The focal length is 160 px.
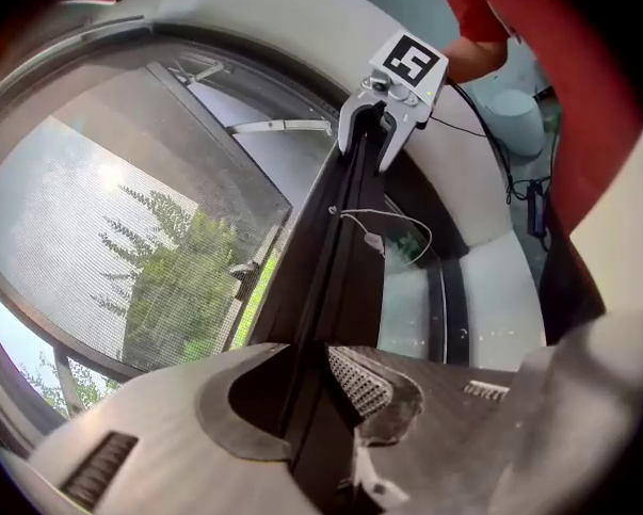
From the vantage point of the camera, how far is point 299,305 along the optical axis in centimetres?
10.6

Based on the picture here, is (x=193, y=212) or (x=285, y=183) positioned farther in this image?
(x=285, y=183)

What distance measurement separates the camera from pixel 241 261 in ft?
1.455

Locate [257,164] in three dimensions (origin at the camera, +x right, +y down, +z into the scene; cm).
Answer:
(-21.4, -31.8, 48.2)

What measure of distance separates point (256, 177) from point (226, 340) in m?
0.518

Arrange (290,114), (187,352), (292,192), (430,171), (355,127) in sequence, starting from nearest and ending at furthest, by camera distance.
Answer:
(355,127) < (187,352) < (290,114) < (430,171) < (292,192)

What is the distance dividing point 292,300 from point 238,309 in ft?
1.237

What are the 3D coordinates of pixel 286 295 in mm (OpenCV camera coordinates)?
(-24, 26, 105)

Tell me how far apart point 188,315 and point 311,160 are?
1.881ft

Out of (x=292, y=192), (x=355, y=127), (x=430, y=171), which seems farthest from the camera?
(x=292, y=192)

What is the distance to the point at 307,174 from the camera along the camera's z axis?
1.721 ft

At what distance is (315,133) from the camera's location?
386 millimetres

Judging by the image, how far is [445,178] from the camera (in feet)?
1.454

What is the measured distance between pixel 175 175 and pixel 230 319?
41.6 centimetres

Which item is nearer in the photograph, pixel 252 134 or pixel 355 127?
pixel 355 127

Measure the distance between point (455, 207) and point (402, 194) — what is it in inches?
8.70

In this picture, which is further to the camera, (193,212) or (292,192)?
(292,192)

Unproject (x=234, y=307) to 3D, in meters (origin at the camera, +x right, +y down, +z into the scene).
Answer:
(-0.239, 0.138, 0.396)

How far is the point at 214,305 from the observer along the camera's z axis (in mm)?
373

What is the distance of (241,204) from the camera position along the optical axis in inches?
18.75

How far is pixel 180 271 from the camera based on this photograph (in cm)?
31.5

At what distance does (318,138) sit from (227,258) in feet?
1.412

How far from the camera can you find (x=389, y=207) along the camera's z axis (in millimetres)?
556
